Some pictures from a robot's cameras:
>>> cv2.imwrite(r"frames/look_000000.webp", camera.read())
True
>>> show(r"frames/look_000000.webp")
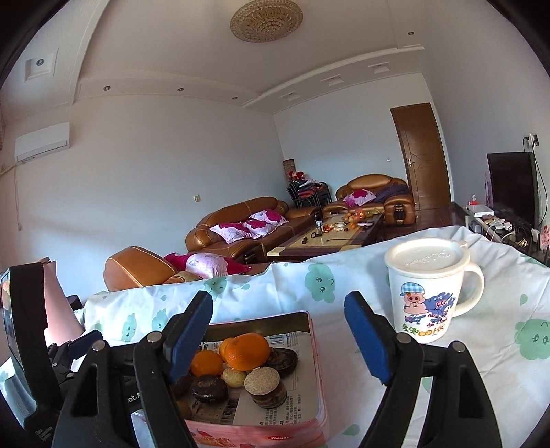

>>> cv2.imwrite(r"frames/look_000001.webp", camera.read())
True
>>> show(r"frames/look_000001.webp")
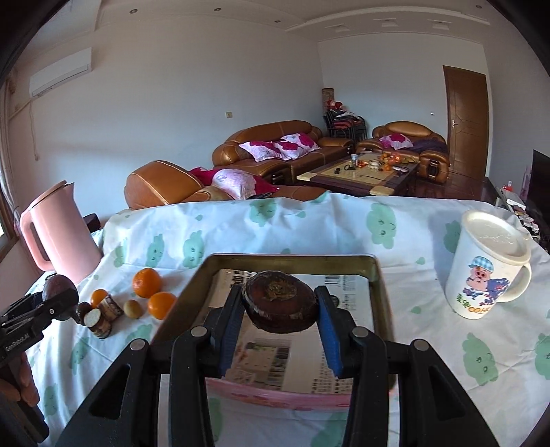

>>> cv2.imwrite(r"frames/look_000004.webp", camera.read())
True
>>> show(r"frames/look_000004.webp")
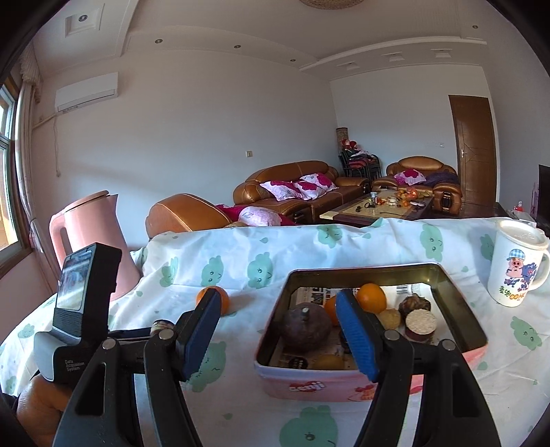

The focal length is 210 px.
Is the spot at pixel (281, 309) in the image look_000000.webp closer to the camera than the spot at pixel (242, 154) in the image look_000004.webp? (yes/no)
yes
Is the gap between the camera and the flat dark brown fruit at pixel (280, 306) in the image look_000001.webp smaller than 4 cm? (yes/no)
no
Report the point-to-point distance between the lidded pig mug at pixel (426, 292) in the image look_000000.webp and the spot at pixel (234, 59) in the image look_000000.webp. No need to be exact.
327 cm
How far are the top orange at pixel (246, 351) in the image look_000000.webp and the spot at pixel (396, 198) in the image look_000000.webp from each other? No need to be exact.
335 cm
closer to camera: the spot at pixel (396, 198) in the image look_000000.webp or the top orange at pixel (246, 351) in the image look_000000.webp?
the top orange at pixel (246, 351) in the image look_000000.webp
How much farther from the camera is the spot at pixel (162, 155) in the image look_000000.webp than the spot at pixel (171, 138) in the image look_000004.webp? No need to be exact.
36 cm
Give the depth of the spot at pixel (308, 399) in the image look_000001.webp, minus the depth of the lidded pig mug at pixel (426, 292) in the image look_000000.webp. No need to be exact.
-5 cm
